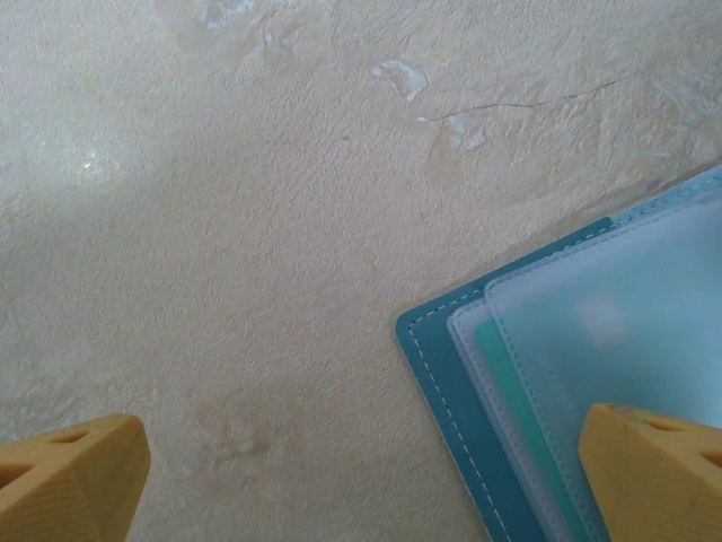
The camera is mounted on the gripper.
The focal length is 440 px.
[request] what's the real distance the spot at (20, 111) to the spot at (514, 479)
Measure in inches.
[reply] 6.8 in
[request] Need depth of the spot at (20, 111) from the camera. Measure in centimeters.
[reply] 13.4 cm
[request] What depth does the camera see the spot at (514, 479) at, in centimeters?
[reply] 10.1 cm
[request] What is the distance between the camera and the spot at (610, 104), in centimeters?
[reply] 11.0 cm
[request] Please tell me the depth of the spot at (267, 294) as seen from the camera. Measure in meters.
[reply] 0.116 m
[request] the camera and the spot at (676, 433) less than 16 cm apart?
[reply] yes
